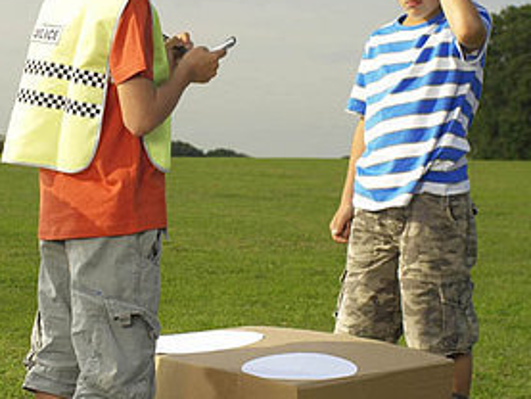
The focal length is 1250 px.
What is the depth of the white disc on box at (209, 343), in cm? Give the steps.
Edges: (156, 346), (263, 337)
Actual span ≈ 35.9 cm
Span in the image = √((263 − 156)² + (346 − 337)²) = 107 px
Distance from the camera = focal length × actual span ÷ span in the image = 1250 × 35.9 ÷ 107 = 419.4 cm
